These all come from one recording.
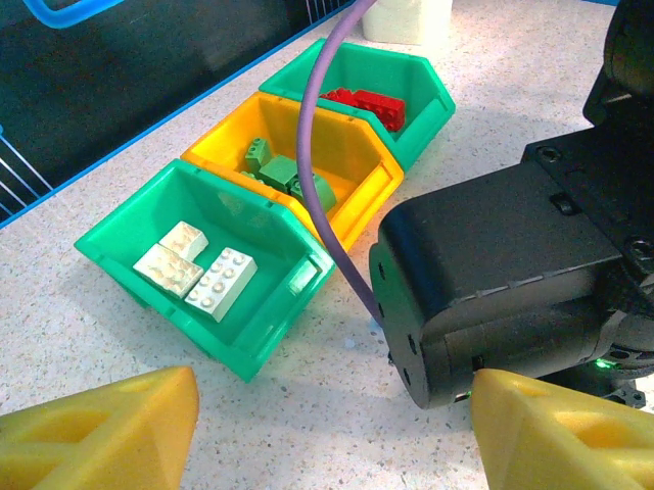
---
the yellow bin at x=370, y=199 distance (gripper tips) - 29 cm
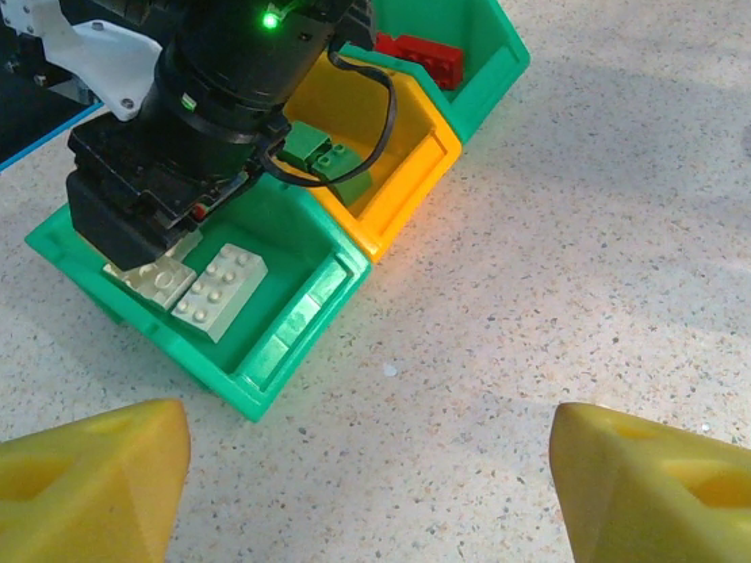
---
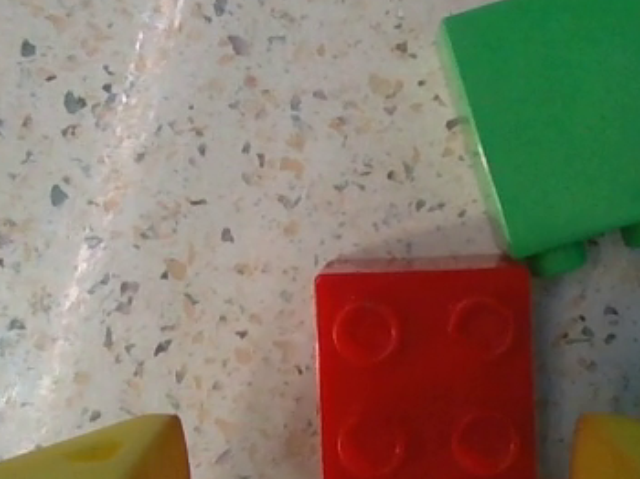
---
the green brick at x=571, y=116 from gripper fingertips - 6 cm
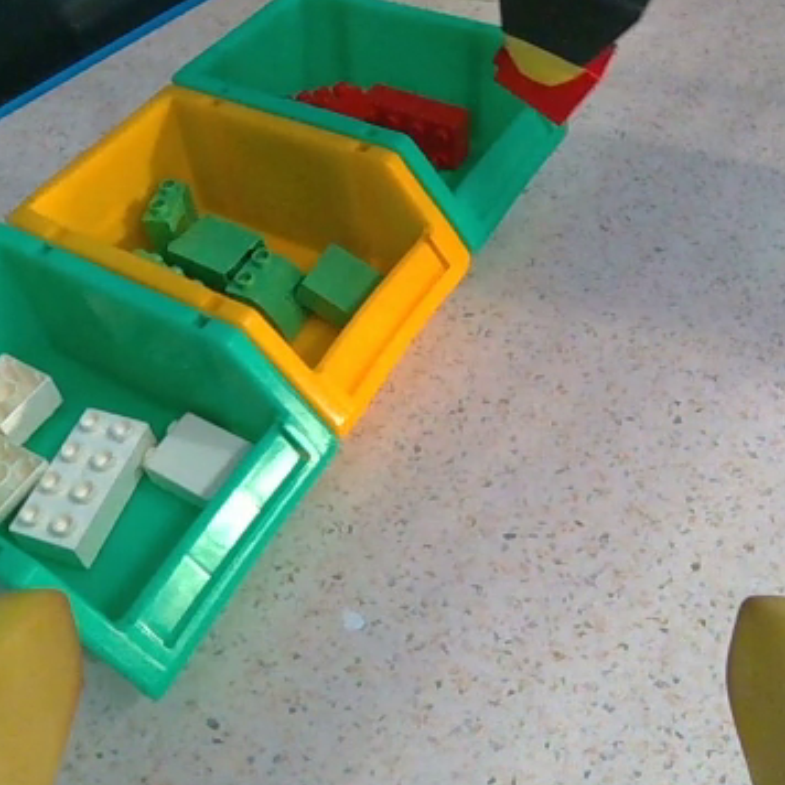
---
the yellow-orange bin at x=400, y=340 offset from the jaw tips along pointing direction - 28 cm
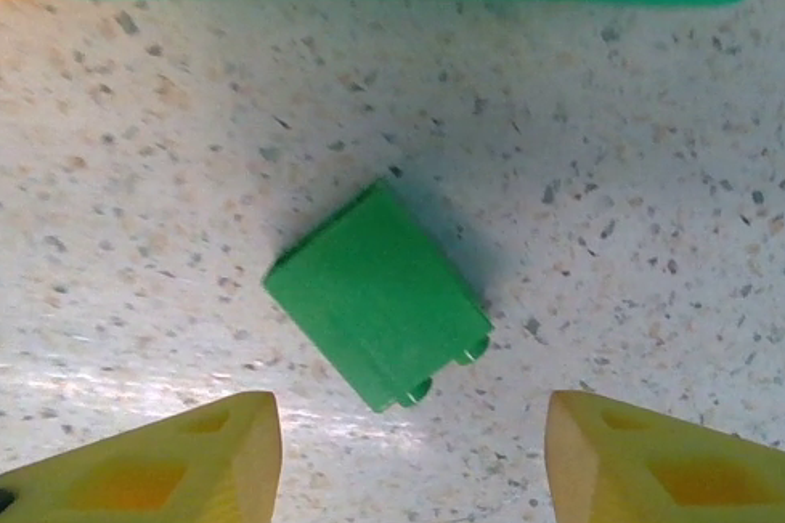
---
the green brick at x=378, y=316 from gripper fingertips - 4 cm
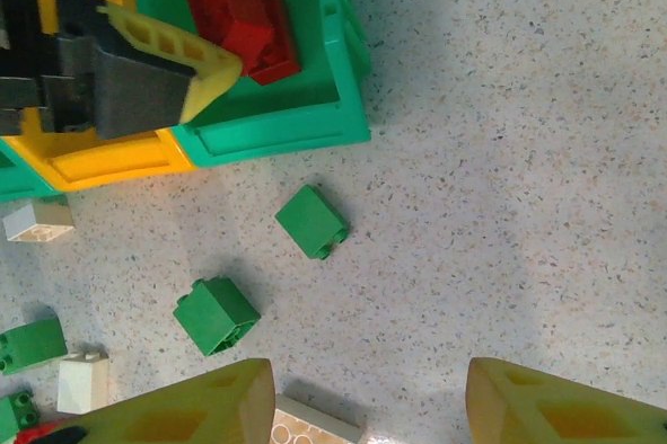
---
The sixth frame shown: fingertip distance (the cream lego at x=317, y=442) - 21 cm
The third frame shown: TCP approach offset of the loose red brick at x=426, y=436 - 1 cm
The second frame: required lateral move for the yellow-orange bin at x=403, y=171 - right
